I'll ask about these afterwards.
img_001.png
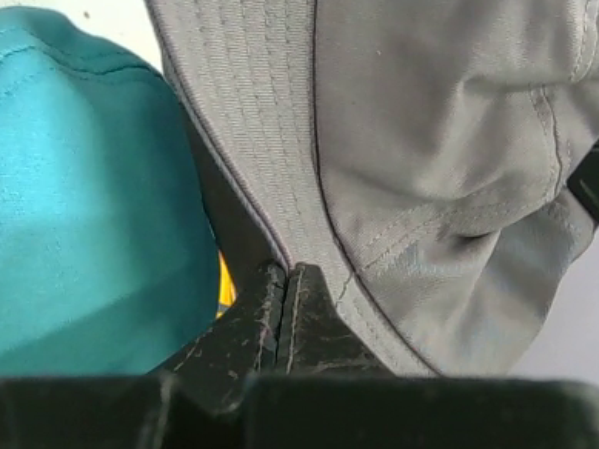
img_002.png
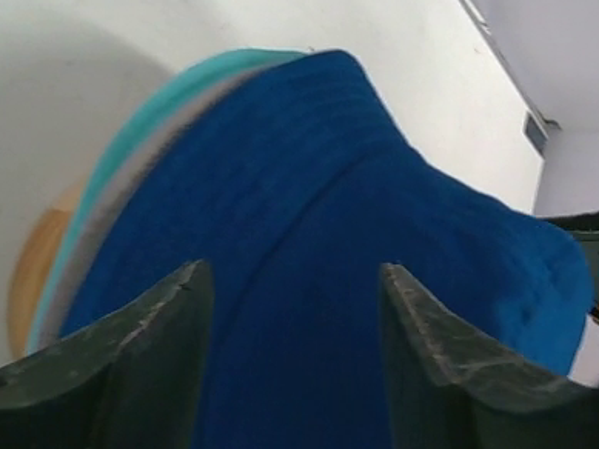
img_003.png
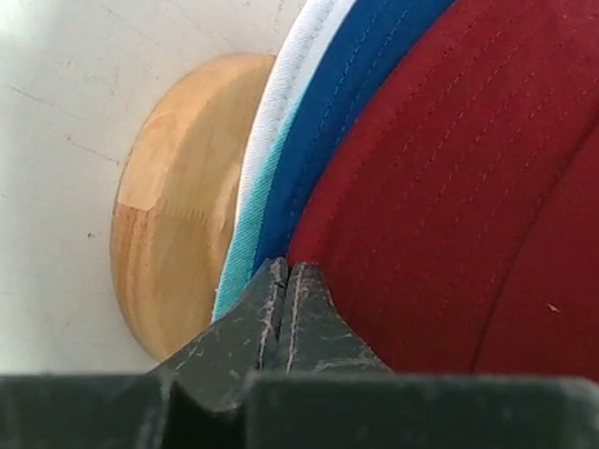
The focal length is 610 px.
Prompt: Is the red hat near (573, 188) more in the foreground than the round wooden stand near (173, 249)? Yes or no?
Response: yes

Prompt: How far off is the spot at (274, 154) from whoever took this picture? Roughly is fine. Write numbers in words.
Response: fifteen centimetres

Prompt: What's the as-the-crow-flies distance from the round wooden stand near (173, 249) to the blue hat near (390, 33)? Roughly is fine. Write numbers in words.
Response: eleven centimetres

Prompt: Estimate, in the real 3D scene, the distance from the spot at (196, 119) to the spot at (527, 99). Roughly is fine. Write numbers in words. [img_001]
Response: eleven centimetres

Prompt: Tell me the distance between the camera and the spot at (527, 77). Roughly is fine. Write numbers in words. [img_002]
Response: eighty-five centimetres

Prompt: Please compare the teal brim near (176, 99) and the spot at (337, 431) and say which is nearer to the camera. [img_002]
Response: the spot at (337, 431)

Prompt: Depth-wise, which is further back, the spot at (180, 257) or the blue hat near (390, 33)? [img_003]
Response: the spot at (180, 257)

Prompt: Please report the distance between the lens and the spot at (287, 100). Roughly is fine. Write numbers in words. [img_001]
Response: sixteen centimetres

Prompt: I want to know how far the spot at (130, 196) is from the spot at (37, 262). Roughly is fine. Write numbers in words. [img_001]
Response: three centimetres

